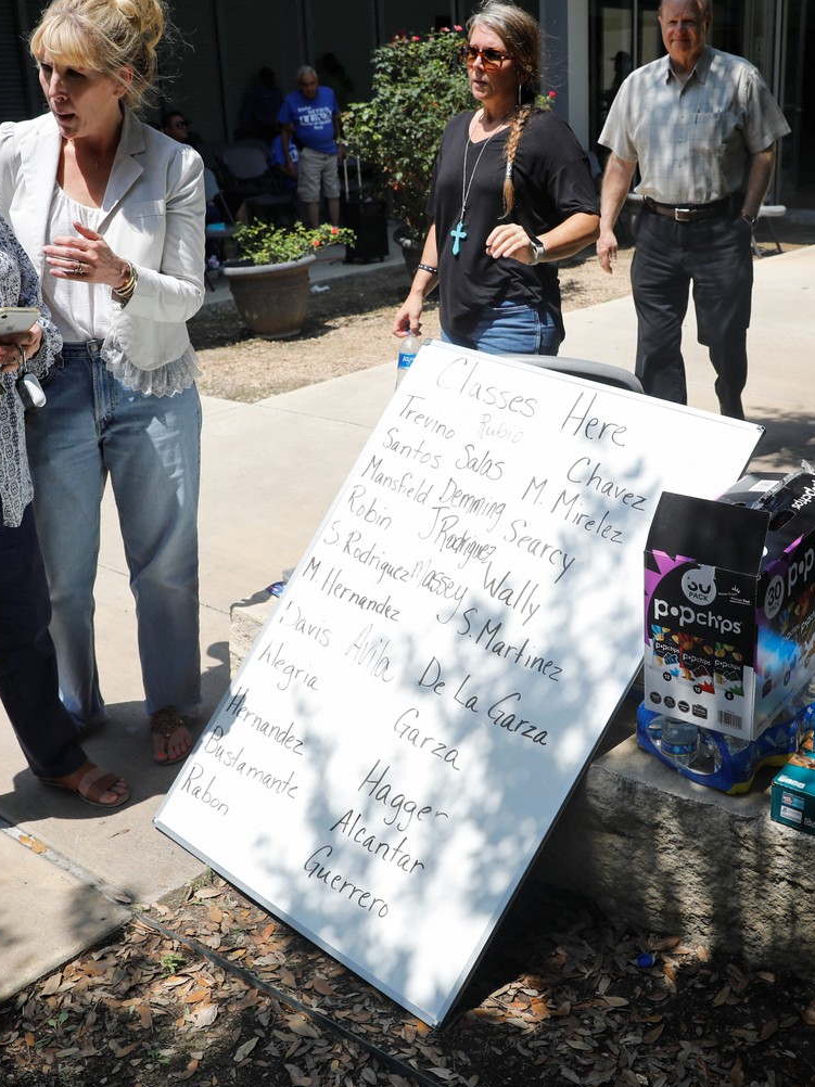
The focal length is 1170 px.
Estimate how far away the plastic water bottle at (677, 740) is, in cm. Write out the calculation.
Endpoints: (675, 718), (675, 764)
Physical span ≈ 10.0 cm
Span in the image = 764 - 718 = 46 px
Distance = focal length * physical span / span in the image = 1170 * 10.0 / 46 = 254.3 cm
